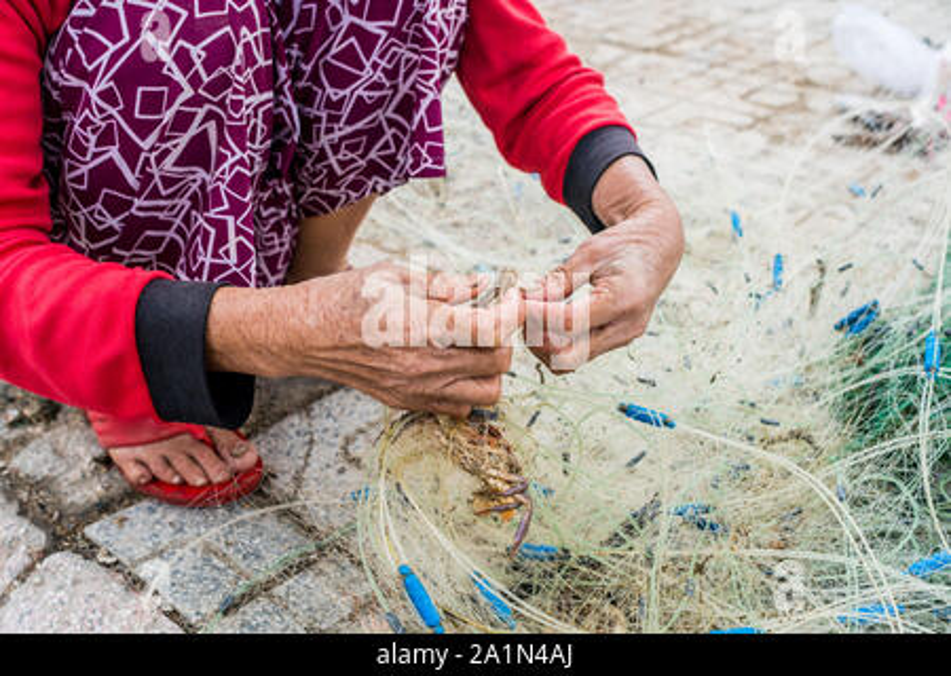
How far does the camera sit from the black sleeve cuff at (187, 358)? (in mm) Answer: The camera is 693 mm from the black sleeve cuff at (187, 358).
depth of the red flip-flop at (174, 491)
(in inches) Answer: Its depth is about 34.4 in.
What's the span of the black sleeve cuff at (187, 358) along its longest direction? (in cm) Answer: around 8.5 cm
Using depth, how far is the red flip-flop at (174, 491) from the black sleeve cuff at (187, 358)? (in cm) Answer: Roughly 20.9 cm in a straight line.
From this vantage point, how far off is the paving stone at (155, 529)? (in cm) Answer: Approximately 85.6 cm.
